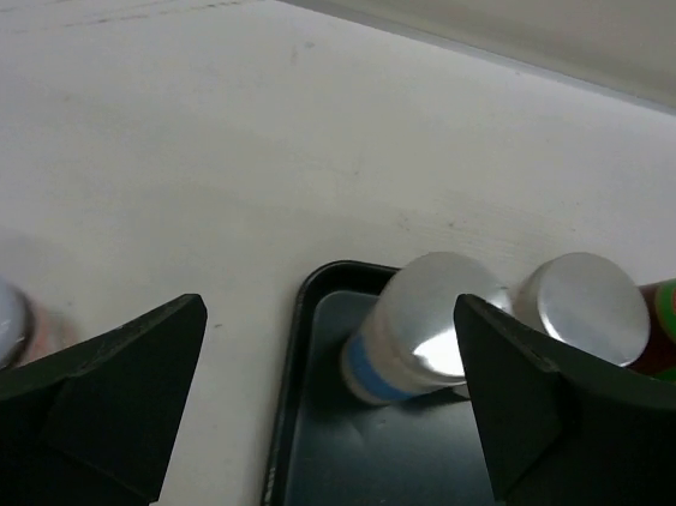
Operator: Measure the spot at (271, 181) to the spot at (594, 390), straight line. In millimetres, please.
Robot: 339 millimetres
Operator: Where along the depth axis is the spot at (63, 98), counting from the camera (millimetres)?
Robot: 389 millimetres
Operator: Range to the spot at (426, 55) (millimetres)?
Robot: 468 millimetres
